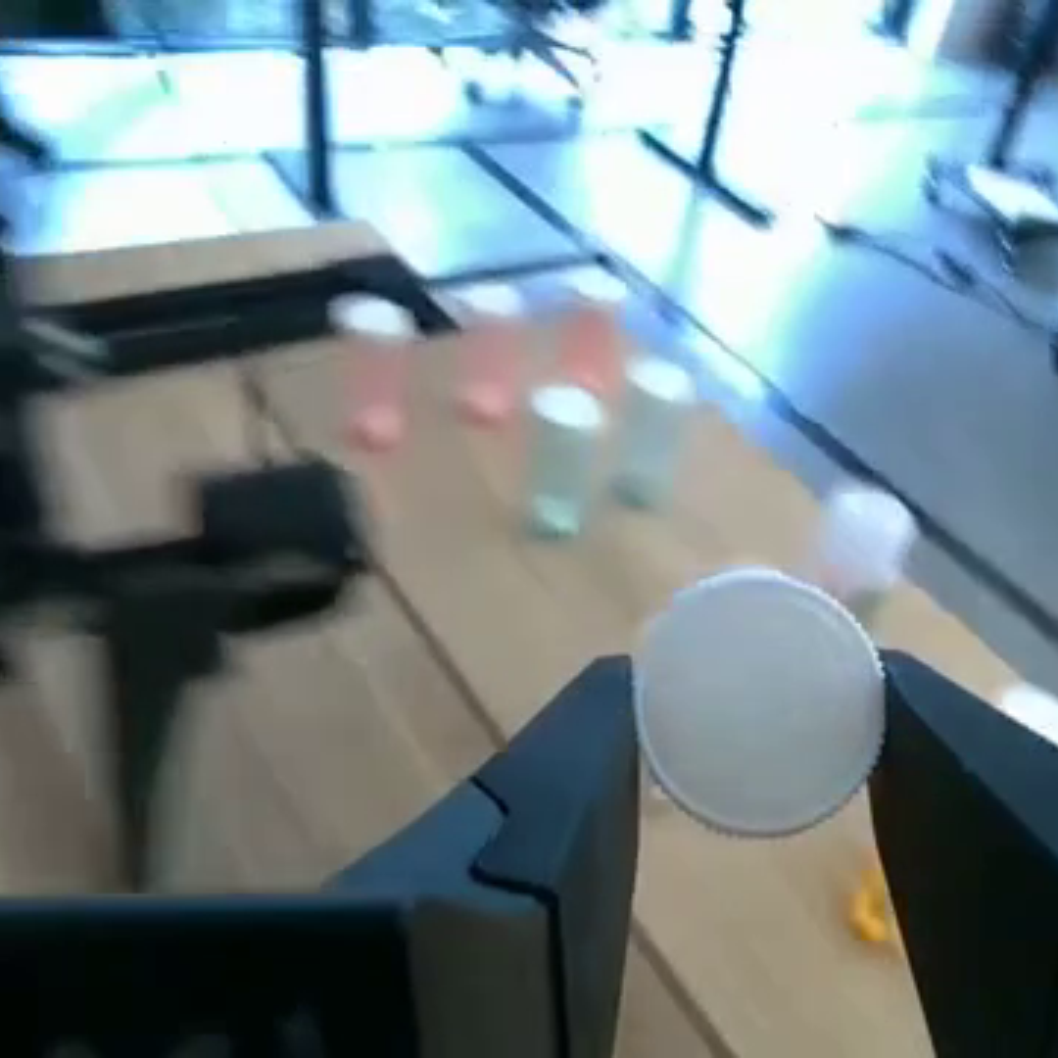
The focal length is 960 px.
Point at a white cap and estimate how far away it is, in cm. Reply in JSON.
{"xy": [756, 656], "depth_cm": 9.5}
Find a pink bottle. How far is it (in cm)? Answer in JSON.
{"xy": [495, 333], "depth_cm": 42.5}
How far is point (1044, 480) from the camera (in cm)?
232.1
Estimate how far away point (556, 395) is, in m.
0.368
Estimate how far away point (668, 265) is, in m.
2.781
